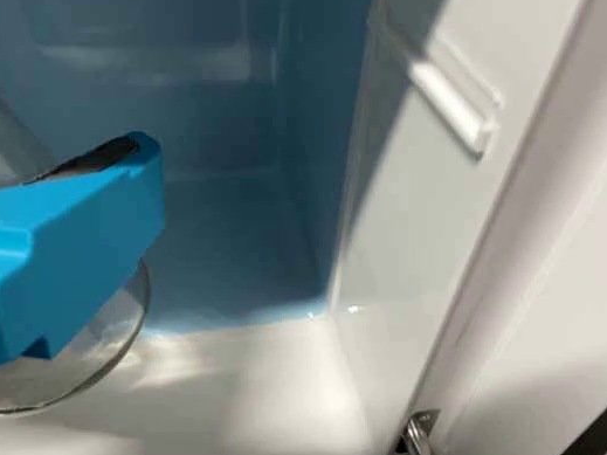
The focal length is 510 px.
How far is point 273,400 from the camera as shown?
0.700ft

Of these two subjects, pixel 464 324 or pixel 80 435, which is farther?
pixel 80 435

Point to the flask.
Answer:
[62,371]

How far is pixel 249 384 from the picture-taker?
218mm

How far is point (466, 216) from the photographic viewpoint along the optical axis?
0.141m

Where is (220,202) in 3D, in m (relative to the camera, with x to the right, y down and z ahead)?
(-0.048, -0.014, 0.293)

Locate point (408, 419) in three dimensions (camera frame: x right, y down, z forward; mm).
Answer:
(40, 72, 194)

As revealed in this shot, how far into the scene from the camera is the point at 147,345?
0.226m

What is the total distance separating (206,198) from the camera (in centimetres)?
29.5

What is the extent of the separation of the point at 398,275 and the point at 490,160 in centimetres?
6.8

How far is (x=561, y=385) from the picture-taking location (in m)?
0.136

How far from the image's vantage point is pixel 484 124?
5.02 inches

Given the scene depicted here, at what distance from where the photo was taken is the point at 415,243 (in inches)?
6.71

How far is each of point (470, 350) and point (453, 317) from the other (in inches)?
0.65

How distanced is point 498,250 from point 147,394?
151 mm

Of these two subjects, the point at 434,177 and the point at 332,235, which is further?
the point at 332,235

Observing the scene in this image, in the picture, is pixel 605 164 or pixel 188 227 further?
pixel 188 227
